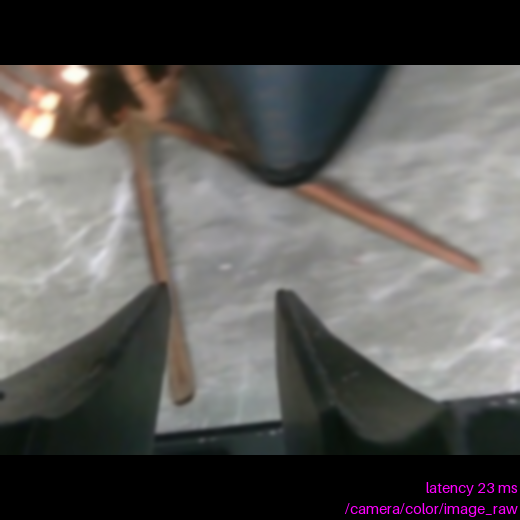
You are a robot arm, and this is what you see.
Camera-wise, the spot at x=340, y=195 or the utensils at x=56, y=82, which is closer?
The utensils at x=56, y=82, I think.
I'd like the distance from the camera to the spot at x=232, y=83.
Depth: 0.125 m.
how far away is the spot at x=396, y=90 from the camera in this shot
Its depth is about 0.168 m.
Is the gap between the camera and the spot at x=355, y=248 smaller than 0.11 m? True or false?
False.
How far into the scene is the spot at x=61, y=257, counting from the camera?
0.193 m.
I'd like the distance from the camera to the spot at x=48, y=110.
0.142 m from the camera.
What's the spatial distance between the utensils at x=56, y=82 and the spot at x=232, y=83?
Looks like 0.050 m.
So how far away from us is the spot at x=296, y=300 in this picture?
Its depth is about 0.129 m.
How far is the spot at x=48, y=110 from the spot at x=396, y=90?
Just about 0.103 m.
